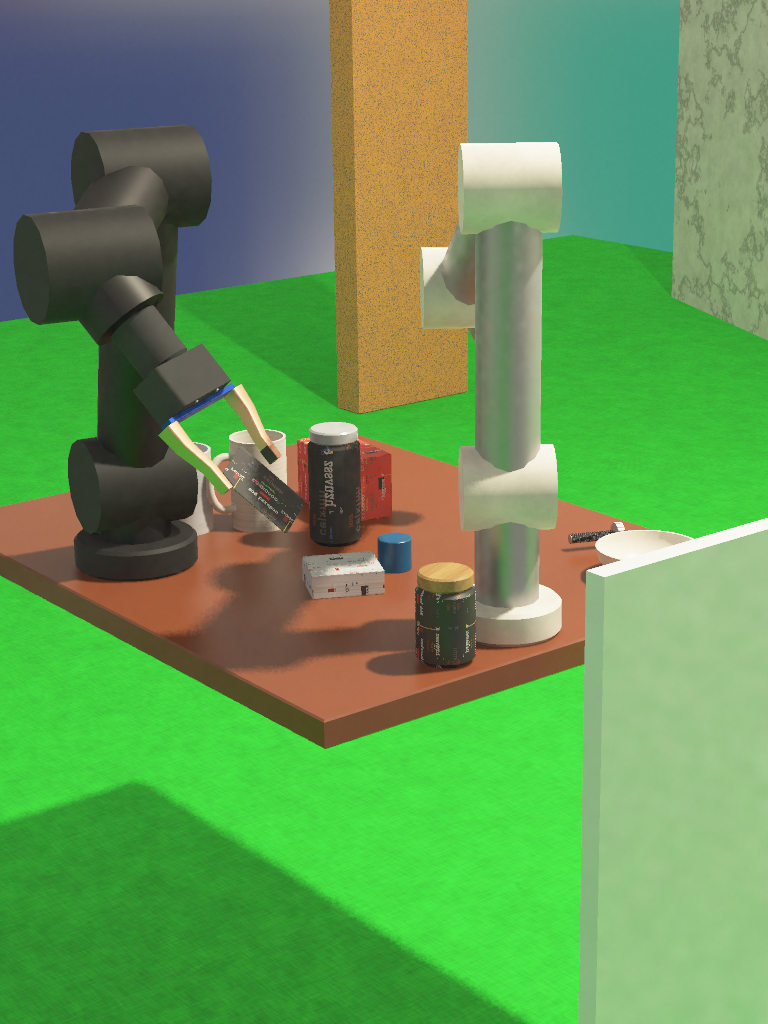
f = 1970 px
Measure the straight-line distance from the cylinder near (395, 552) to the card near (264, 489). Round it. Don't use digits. one foot
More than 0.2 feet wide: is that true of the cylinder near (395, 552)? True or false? false
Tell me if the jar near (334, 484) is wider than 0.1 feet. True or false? true
